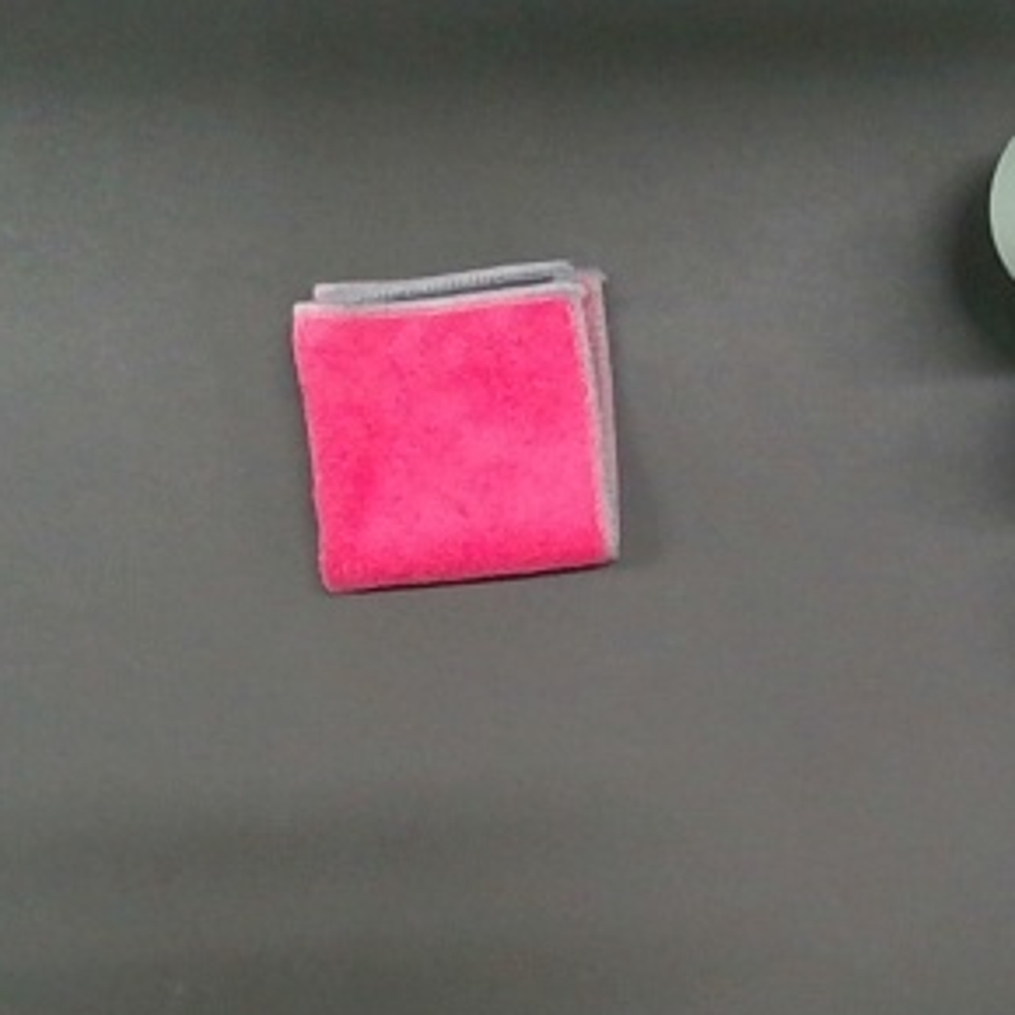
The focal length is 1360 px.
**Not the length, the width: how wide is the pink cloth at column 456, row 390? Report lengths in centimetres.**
My estimate is 12.0 centimeters.

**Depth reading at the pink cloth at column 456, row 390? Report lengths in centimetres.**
Somewhere near 53.6 centimeters.

